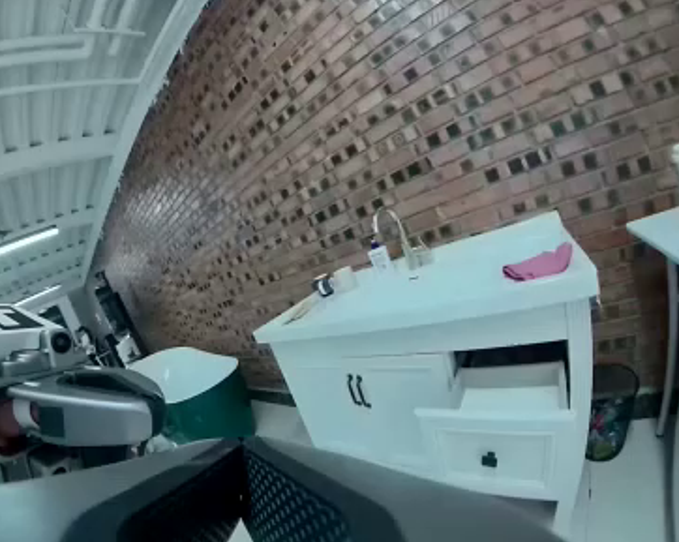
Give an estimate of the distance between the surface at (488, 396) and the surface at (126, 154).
about 3.3m

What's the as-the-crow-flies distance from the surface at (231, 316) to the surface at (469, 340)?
about 1.8m

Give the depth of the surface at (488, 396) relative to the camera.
about 0.7m

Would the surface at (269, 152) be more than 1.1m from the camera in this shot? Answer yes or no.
yes

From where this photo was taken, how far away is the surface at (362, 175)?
about 1.4m

